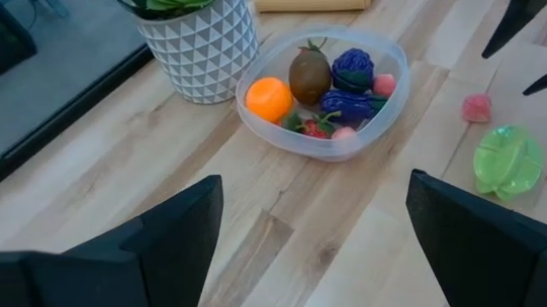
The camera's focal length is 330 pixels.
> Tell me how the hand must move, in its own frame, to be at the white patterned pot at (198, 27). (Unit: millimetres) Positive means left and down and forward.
(99, -40, 266)
